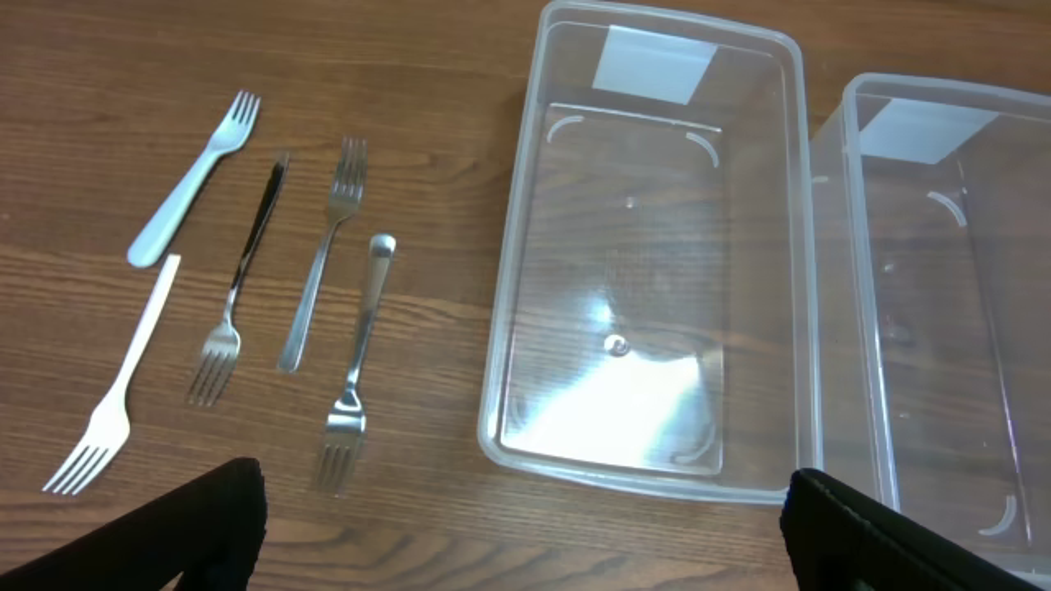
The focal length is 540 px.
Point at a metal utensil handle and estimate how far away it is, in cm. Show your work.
Position in the image: (381, 245)
Endpoints: (360, 372), (384, 234)
Span in the image = sqrt((384 - 360)**2 + (372 - 234)**2) = 140 px
Actual span ~ 10.6 cm
Distance from the camera = focal length * actual span / span in the image = 540 * 10.6 / 140 = 40.9 cm
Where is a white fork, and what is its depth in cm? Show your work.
Position in the image: (227, 140)
Endpoints: (137, 266), (256, 97)
Span in the image = sqrt((256 - 137)**2 + (266 - 97)**2) = 207 px
Actual span ~ 16.3 cm
Distance from the camera = focal length * actual span / span in the image = 540 * 16.3 / 207 = 42.5 cm
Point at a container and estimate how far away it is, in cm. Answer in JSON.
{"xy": [651, 371], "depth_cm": 39.0}
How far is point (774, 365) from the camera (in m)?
0.398
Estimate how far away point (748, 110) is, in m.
0.429
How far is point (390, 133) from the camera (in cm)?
43.8
